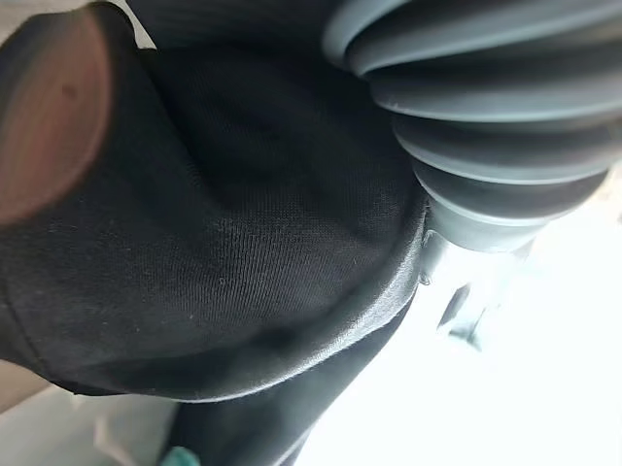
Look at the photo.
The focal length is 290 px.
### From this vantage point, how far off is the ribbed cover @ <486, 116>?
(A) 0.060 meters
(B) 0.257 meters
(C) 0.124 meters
A

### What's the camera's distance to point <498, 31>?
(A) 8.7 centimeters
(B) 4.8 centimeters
B

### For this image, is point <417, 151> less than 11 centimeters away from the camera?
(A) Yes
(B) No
A

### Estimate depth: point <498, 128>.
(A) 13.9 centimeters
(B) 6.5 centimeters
B

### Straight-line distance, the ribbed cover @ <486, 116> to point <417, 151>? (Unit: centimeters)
2.0 centimeters

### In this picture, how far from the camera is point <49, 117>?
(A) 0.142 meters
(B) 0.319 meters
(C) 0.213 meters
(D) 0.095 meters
D

